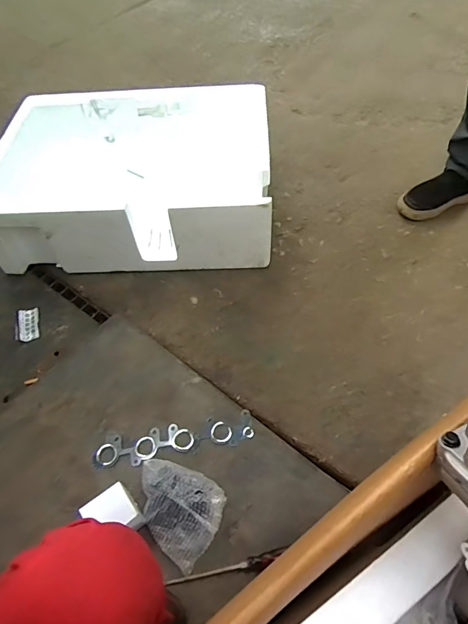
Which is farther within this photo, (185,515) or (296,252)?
(296,252)

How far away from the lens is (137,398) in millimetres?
871

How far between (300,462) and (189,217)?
1.866 ft

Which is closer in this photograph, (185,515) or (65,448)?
(185,515)

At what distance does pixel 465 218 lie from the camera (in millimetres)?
1141

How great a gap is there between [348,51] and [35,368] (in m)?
1.80

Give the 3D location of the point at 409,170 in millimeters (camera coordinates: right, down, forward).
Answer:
(555, -447, 1295)

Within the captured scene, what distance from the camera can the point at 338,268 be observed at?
106.8cm

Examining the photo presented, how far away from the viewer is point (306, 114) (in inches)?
60.01

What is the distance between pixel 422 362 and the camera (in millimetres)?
890

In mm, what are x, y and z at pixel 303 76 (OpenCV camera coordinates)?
(287, -974, 1692)

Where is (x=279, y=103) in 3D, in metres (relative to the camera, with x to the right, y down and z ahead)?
(0.170, -0.785, 1.541)

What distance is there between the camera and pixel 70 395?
87.7 cm

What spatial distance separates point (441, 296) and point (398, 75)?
1119mm

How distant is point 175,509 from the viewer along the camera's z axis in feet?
2.23

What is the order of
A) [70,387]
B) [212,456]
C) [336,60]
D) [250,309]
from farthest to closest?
[336,60] > [250,309] > [70,387] > [212,456]

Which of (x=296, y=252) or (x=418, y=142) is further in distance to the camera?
(x=418, y=142)

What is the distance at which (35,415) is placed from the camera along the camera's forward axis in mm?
851

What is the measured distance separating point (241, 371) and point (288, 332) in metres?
0.15

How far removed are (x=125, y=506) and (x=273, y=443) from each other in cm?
28.6

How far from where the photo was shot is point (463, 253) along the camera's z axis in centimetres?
107.3

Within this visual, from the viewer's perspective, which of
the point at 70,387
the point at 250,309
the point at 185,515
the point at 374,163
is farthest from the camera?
the point at 374,163

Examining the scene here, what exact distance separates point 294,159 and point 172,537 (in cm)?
118.8
